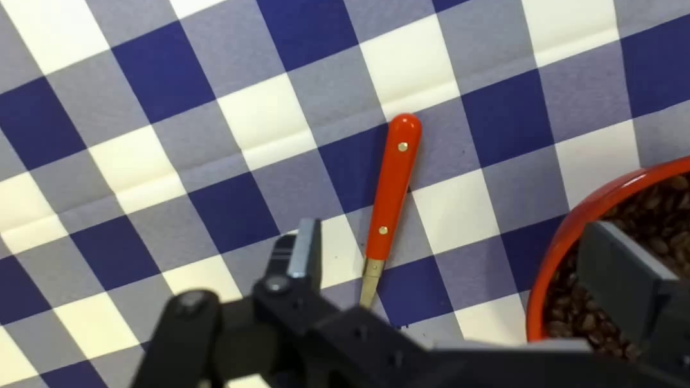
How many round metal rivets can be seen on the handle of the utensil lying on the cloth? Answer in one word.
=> Two
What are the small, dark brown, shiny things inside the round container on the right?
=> Coffee beans
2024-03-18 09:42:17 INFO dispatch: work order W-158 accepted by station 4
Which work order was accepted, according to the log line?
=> W-158
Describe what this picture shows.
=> A dark gripper is above a blue and white checked cloth with an orange-handled utensil on it and a red bowl of coffee beans at the right.
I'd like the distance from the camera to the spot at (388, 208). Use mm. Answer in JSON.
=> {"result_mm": 261}
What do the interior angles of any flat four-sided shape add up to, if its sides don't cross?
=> They add up to 360 degrees.
